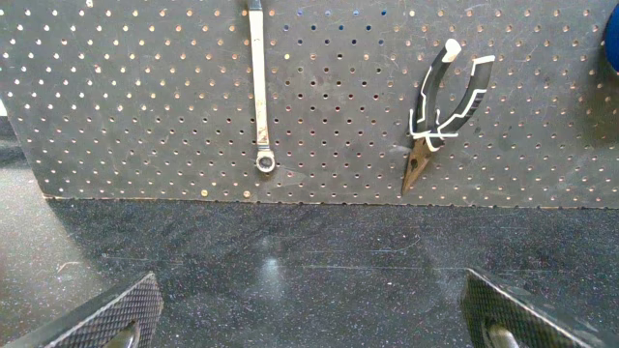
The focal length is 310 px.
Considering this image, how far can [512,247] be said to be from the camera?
1.045 ft

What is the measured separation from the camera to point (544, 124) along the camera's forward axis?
12.93 inches

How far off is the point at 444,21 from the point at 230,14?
0.199 m

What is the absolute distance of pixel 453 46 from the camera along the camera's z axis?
11.11 inches

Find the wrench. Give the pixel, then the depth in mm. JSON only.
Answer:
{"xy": [258, 87], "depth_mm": 314}

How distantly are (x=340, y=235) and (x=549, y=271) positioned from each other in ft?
0.651

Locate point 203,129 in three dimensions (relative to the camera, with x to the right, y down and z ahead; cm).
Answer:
(-11.0, -5.1, 34.7)

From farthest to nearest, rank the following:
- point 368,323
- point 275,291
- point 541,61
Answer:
point 541,61 → point 275,291 → point 368,323

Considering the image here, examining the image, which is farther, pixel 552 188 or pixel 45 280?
pixel 552 188

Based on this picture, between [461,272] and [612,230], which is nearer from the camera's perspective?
[461,272]

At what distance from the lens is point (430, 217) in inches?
14.25

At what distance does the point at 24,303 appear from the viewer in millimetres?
267

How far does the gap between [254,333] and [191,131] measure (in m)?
0.219

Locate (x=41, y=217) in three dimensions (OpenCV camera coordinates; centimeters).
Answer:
(-30.8, 5.1, 36.5)

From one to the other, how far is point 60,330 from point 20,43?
0.376 meters

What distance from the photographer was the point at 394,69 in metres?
0.310

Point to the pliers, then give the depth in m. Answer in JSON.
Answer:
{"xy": [426, 103], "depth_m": 0.319}

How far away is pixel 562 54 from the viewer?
29.7 centimetres

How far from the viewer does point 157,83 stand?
1.066ft
